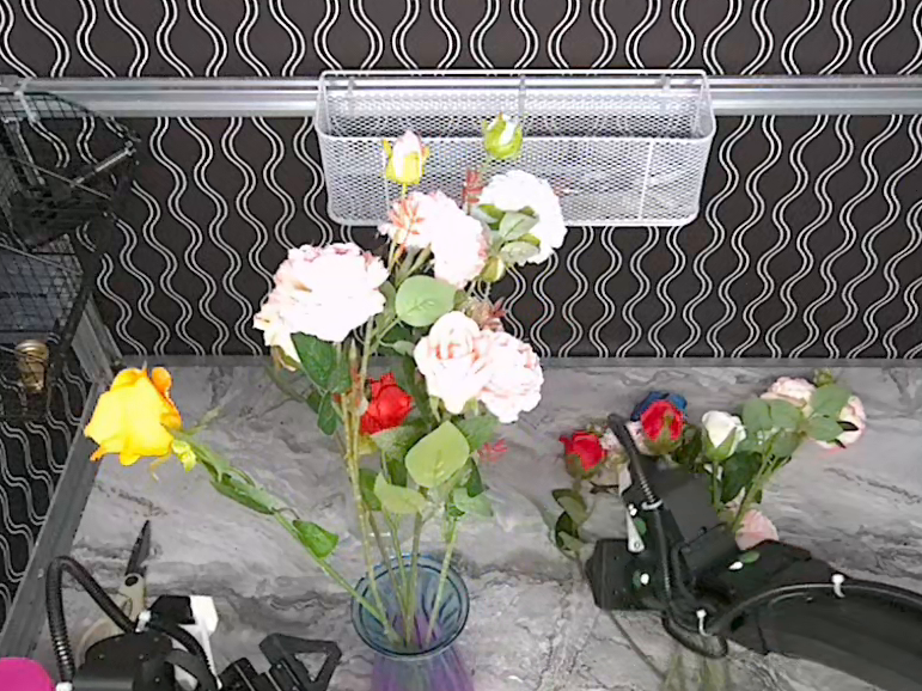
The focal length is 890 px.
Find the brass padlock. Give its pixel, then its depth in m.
(34, 352), 0.834 m
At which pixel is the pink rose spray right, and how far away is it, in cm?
(820, 407), 106.6 cm
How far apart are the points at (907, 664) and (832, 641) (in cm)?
6.0
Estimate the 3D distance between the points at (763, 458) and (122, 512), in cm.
76.9
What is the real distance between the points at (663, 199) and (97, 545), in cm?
74.6
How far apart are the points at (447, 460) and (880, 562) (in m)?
0.627
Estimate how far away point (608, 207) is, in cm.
92.0
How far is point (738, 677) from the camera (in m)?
0.938
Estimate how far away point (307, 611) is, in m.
0.991
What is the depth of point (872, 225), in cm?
110.2
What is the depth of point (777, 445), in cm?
107.2
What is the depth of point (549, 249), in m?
0.683
